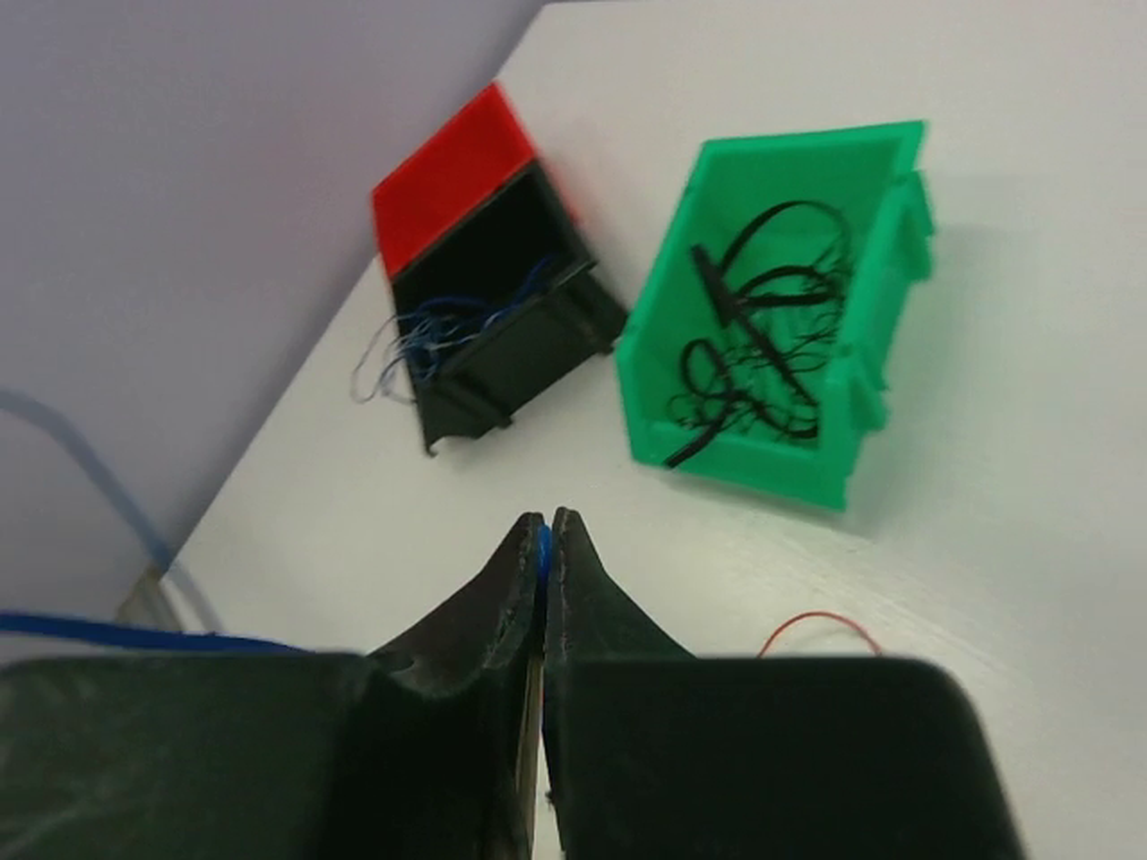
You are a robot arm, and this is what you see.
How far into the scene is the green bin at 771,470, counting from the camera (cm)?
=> I'd estimate 34.0 cm.
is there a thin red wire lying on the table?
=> yes, there is
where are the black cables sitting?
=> The black cables are inside the green bin.
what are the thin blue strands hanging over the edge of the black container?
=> blue wires
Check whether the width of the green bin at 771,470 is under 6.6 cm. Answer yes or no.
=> No
